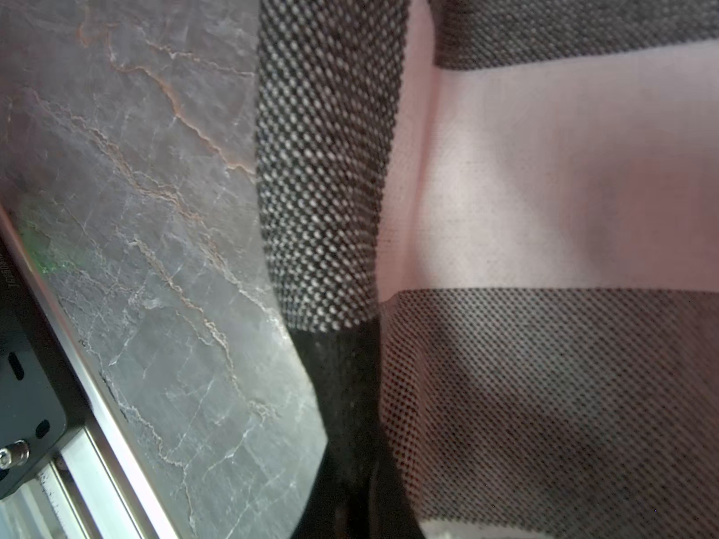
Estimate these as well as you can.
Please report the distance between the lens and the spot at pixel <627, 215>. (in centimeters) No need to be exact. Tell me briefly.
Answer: The spot at pixel <627, 215> sits 10 cm from the camera.
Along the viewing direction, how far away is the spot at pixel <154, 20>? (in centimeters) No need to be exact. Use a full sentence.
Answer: Looking through the camera, the spot at pixel <154, 20> is about 16 cm away.
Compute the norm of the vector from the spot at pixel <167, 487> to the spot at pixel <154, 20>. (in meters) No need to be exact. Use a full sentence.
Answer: A string stretched from the spot at pixel <167, 487> to the spot at pixel <154, 20> would measure 0.22 m.
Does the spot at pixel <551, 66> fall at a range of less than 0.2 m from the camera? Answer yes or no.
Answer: yes
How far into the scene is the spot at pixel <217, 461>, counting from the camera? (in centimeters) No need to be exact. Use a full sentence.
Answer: The spot at pixel <217, 461> is at a depth of 14 cm.
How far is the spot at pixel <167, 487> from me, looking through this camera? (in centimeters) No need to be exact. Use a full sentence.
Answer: The distance between the lens and the spot at pixel <167, 487> is 14 cm.
